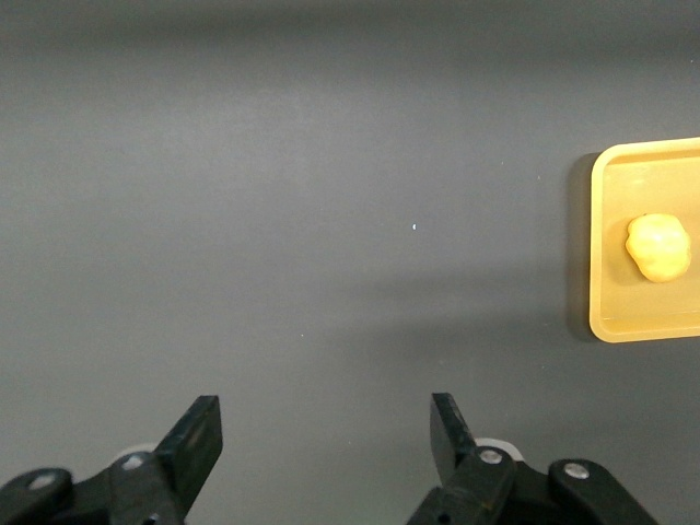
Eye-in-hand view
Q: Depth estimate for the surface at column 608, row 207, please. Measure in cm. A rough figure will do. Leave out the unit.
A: 57
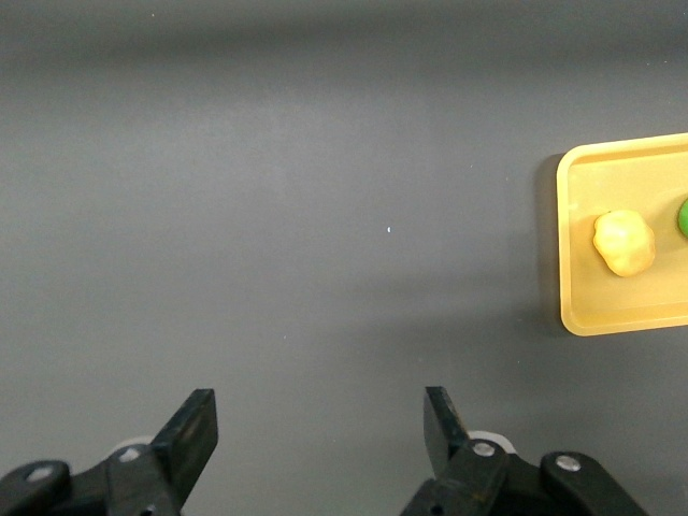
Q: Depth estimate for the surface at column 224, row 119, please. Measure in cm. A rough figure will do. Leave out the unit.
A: 57
